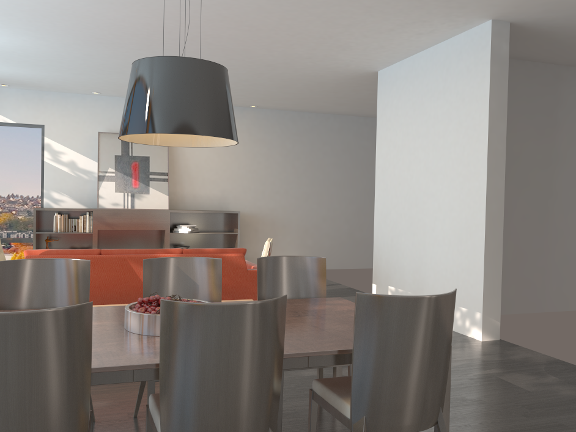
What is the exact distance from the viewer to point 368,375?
2.16 m

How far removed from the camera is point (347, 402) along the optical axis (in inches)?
90.1

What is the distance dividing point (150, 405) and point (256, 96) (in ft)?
24.9

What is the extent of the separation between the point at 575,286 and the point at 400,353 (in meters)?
5.98

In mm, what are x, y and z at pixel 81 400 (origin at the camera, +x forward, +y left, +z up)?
(1822, 700, -624)

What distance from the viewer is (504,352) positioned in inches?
196

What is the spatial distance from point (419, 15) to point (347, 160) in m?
5.96

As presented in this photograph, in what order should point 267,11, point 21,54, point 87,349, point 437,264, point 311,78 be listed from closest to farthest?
point 87,349 < point 267,11 < point 437,264 < point 21,54 < point 311,78

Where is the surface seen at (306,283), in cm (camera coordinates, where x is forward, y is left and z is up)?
(360, -12, -45)

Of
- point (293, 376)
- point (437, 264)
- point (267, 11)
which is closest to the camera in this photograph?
point (293, 376)

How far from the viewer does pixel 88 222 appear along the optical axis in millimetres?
8902

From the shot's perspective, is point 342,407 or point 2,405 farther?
point 342,407

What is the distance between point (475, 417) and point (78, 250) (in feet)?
11.9

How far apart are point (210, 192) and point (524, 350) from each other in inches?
258

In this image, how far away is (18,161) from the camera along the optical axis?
9164 mm

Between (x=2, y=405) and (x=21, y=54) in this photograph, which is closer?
(x=2, y=405)

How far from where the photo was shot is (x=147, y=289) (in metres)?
3.20

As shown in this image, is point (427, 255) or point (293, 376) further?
point (427, 255)

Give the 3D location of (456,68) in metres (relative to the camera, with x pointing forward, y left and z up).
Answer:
(5.80, -1.79, 1.57)

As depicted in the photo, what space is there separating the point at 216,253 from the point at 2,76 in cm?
519

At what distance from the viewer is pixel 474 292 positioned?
548 cm

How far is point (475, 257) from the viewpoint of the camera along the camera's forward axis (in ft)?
17.9

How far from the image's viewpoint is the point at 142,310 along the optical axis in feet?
8.19
